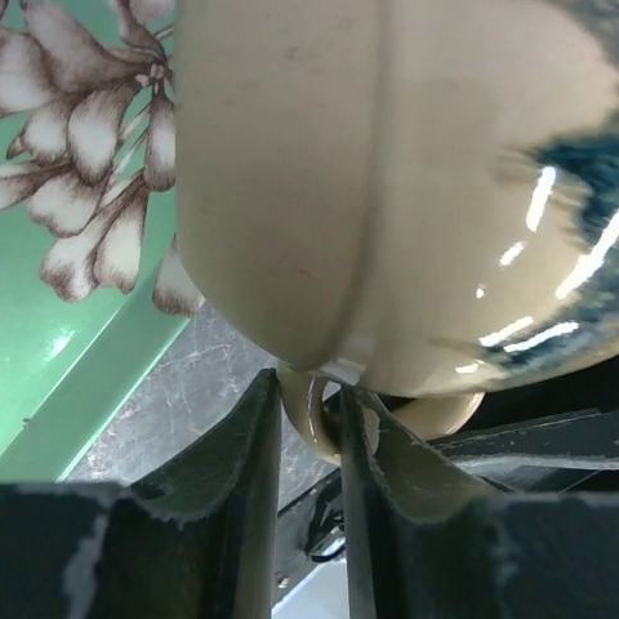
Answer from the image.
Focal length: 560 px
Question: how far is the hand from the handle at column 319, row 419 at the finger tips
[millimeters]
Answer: The gap is 21 mm.

